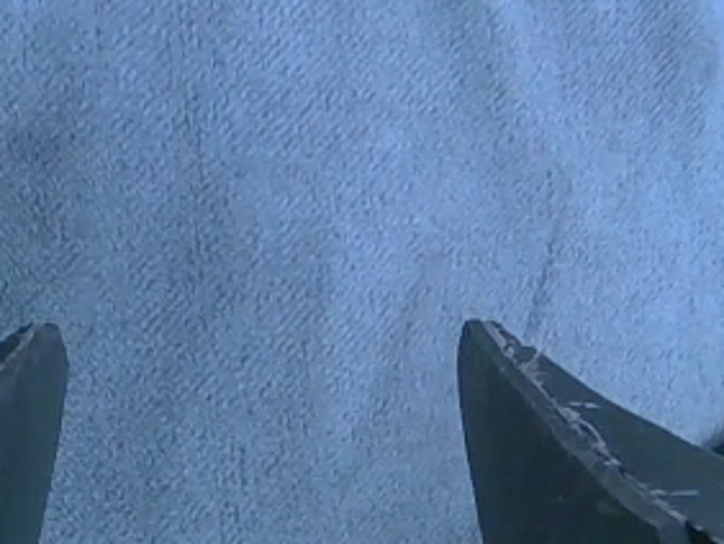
Given the spot at 560,273 and the spot at 29,91, the farther one from the lens is the spot at 560,273.
The spot at 545,65 is farther from the camera than the spot at 150,209 by 4.7 cm.
The spot at 147,322 has a depth from the camera of 18.0 cm.
